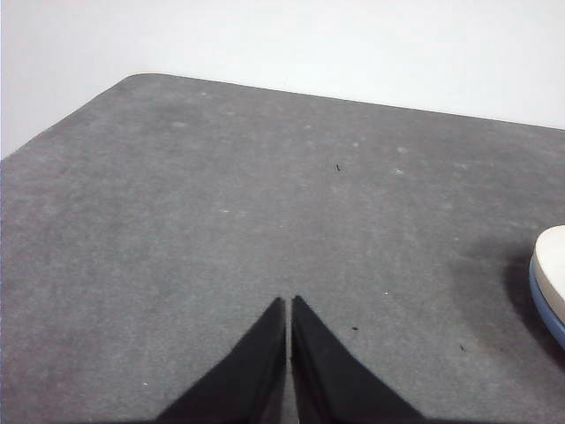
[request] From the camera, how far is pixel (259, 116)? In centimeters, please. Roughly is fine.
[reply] 59 cm
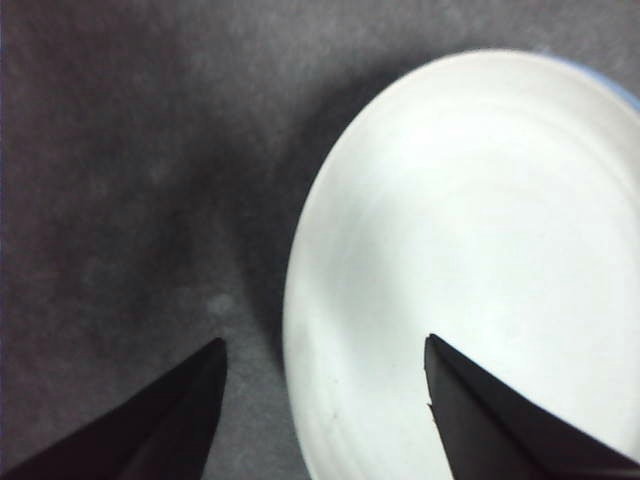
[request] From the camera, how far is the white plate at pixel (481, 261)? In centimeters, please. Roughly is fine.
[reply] 19 cm
